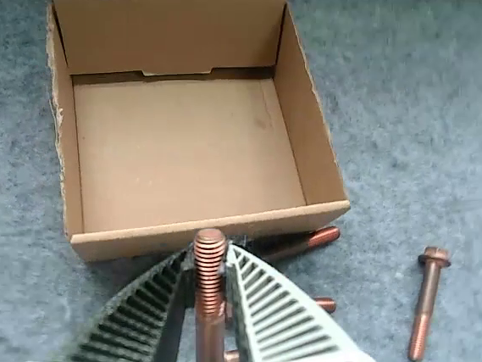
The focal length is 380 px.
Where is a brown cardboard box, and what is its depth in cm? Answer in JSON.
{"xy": [191, 128], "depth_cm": 27.3}
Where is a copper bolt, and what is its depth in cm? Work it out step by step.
Pixel: (434, 259)
Opposite edges: (425, 348), (435, 248)
Size in the image = √((435 - 425)² + (348 - 248)²) = 100 px
Actual size ≈ 6.7 cm
Distance from the camera = focal length · actual size / size in the image = 380 · 6.7 / 100 = 25.5 cm
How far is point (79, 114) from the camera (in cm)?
25.9
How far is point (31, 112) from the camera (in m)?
0.26
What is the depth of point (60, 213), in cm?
23.6
